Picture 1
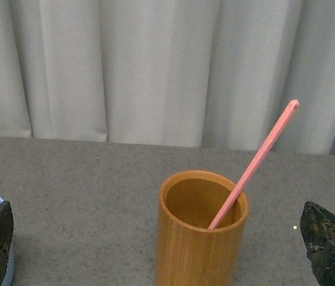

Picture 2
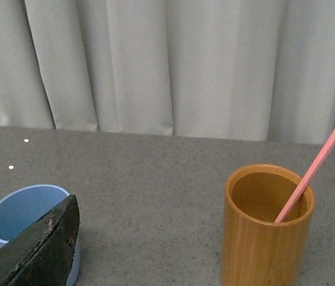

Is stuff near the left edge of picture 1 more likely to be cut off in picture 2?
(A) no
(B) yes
A
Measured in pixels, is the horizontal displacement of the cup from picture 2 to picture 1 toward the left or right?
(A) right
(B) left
B
